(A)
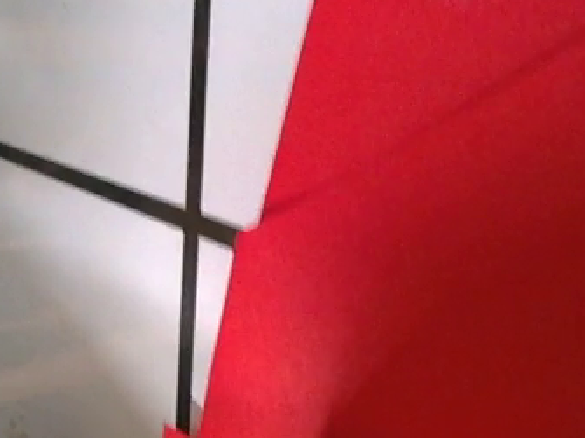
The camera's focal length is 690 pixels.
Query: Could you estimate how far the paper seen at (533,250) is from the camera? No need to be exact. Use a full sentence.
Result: The camera's distance to the paper seen at (533,250) comes out to 7 centimetres.
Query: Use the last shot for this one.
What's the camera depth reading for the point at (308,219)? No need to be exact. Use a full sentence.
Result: Measured from the camera, the point at (308,219) is 9 centimetres away.
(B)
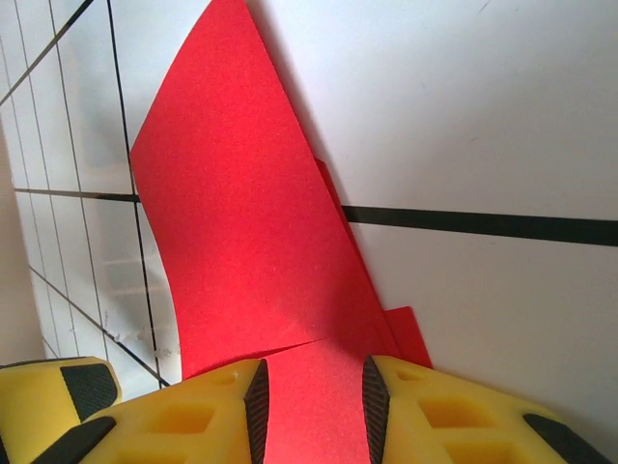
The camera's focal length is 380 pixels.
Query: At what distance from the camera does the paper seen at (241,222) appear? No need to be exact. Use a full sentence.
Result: The estimated depth of the paper seen at (241,222) from the camera is 12 centimetres.
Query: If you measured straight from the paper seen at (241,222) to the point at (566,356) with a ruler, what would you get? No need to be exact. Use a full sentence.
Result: The segment joining the paper seen at (241,222) and the point at (566,356) has a length of 9 centimetres.
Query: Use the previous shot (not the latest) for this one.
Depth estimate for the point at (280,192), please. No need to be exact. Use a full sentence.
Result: Along the camera's viewing axis, the point at (280,192) is 10 centimetres out.
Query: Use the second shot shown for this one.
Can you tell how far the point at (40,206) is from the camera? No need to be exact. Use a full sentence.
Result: The camera depth at the point at (40,206) is 38 centimetres.
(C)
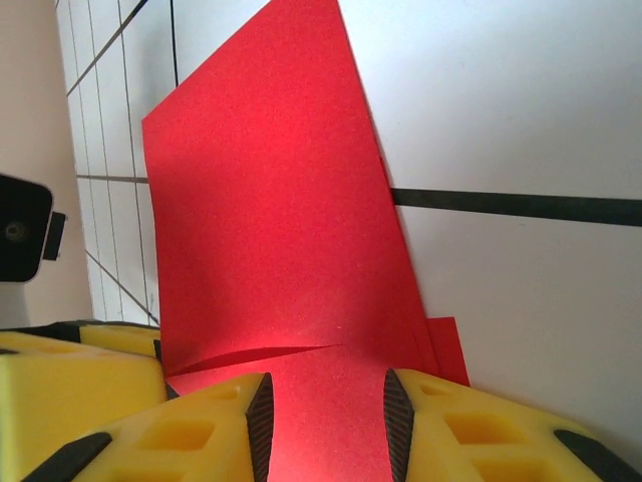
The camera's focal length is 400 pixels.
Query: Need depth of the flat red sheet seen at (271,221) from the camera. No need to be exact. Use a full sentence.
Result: From the viewpoint of this photo, the flat red sheet seen at (271,221) is 13 centimetres away.
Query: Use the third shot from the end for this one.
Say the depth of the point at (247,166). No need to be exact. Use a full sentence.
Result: Measured from the camera, the point at (247,166) is 10 centimetres away.
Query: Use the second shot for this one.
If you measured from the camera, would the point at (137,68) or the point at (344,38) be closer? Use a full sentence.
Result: Of the point at (137,68) and the point at (344,38), the one in front from the camera's view is the point at (344,38).
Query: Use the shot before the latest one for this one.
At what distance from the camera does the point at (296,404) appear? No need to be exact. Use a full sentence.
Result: The estimated depth of the point at (296,404) from the camera is 12 centimetres.
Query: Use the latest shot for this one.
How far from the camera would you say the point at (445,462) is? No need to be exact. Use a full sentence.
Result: The point at (445,462) is at a depth of 6 centimetres.
